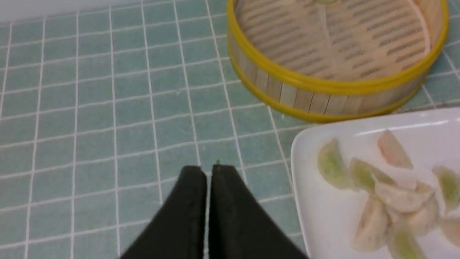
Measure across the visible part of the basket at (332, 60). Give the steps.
Real span: about 25.3 cm
Edges: (228, 27), (447, 24)
Span in pixels = sqrt((447 - 228)^2 + (27 - 24)^2) = 219 px
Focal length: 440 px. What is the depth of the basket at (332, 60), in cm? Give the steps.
Depth = focal length * real span / span in pixels = 440 * 25.3 / 219 = 50.8 cm
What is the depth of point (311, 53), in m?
0.547
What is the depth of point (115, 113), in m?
0.546
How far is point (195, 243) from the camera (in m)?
0.078
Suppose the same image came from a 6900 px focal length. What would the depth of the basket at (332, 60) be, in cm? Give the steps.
Depth = focal length * real span / span in pixels = 6900 * 25.3 / 219 = 797.1 cm
